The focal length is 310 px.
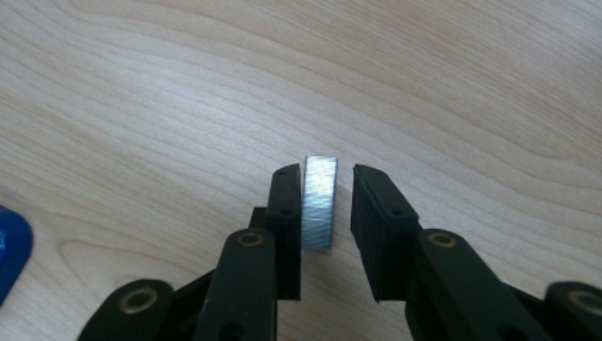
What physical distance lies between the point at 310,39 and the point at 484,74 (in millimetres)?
79

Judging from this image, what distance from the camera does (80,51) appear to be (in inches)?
5.43

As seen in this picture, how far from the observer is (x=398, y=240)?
0.237 ft

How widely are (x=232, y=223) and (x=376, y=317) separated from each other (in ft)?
0.219

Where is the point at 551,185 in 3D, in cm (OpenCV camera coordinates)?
(10.4, 0.6, 12.6)

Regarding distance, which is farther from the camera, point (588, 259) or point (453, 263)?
point (588, 259)

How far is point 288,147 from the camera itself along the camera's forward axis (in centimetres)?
13.0

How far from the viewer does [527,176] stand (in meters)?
0.127

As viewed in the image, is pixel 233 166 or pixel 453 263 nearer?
pixel 453 263

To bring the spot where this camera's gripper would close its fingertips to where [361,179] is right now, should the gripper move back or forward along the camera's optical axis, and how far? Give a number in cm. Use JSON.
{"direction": "back", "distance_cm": 2.1}

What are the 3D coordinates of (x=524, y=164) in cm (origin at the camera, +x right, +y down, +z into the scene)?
(9.4, -0.3, 12.8)

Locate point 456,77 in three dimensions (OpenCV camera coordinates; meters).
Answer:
(0.068, -0.041, 0.135)

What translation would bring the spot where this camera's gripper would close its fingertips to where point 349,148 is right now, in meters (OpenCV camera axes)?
(0.012, -0.016, 0.017)

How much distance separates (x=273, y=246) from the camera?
0.222 ft

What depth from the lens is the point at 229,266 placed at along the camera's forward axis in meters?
0.061

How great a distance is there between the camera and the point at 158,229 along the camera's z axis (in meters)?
0.124

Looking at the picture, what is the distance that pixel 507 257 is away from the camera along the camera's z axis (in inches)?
4.77

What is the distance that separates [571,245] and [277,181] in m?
0.122

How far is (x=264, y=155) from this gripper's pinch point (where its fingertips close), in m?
0.032

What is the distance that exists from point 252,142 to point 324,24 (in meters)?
0.063

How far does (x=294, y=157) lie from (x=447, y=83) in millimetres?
75

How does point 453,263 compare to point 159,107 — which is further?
point 159,107

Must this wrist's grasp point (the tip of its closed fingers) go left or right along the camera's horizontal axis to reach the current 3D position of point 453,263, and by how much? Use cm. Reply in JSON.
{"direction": "right", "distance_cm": 2.2}

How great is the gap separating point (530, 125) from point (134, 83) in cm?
17.2

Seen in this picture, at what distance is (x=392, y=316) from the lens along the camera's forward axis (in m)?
0.117
